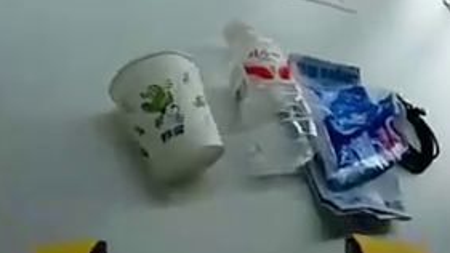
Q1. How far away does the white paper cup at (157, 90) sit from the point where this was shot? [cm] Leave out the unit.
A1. 23.1

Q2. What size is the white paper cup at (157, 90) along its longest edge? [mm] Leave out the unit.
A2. 91

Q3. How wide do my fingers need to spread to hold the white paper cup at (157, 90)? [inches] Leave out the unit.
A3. 2.4

